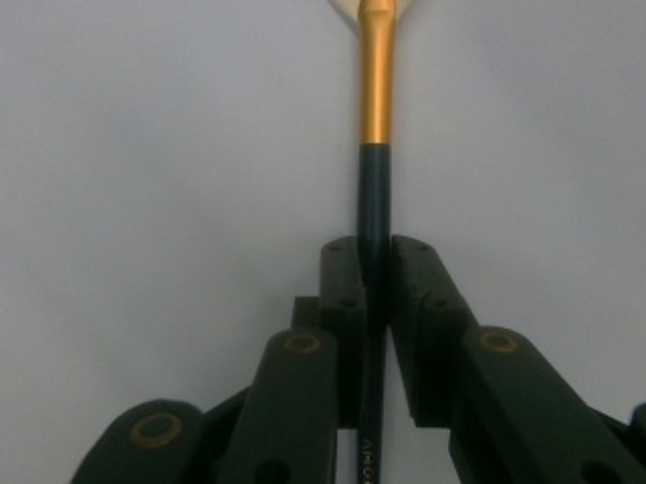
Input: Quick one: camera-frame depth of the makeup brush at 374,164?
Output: Roughly 9.9cm
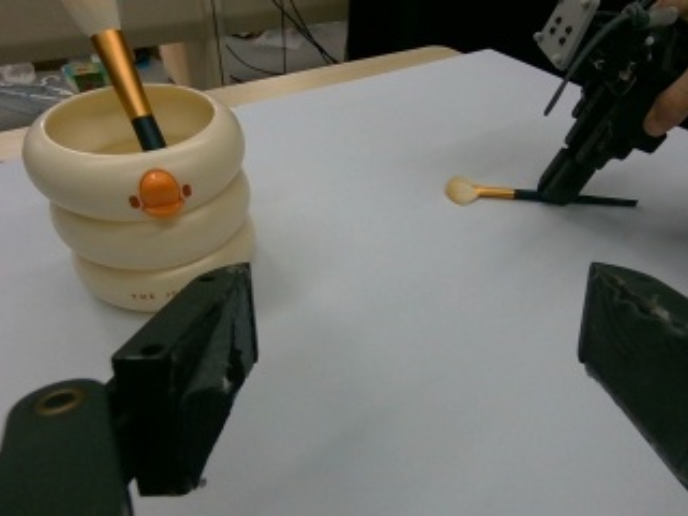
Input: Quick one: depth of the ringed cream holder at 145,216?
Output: Roughly 22.1cm
